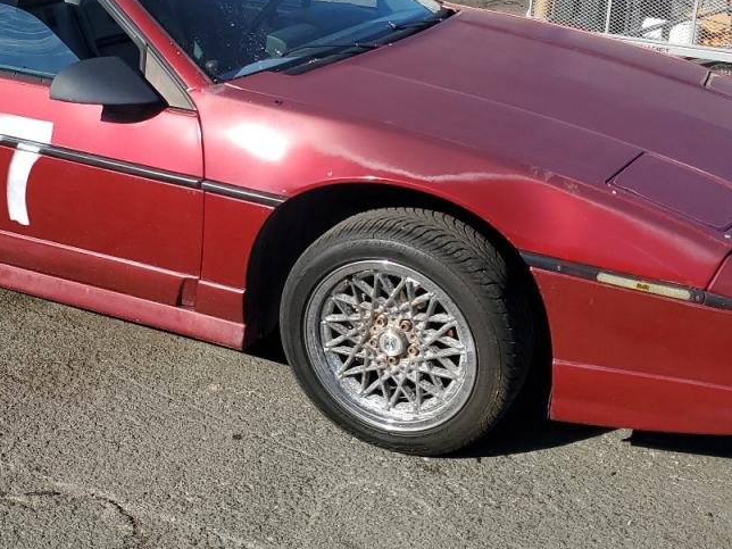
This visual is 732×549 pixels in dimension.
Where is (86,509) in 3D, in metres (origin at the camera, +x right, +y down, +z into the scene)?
(-0.75, 0.63, 3.24)

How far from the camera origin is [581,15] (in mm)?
7022

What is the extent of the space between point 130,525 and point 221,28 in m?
1.63

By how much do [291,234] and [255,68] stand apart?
541 mm

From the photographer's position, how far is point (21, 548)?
121 inches

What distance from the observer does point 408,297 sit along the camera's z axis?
3.41 meters

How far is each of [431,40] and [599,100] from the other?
0.67 m

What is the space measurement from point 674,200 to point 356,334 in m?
0.94

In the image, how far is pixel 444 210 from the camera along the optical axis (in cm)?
343

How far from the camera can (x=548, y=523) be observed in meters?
3.27

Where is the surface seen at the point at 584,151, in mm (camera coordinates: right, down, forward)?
(608, -345, 3452)

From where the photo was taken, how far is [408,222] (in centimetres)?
338

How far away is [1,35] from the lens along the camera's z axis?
3939 millimetres

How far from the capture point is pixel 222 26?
3.91 metres

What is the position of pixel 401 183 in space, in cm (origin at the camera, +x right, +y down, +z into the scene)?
(10, -25, 336)

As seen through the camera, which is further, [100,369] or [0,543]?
[100,369]

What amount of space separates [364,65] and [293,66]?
228 mm

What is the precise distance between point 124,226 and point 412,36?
4.08 ft

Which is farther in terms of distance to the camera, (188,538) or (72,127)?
(72,127)

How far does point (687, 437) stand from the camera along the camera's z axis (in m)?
3.74
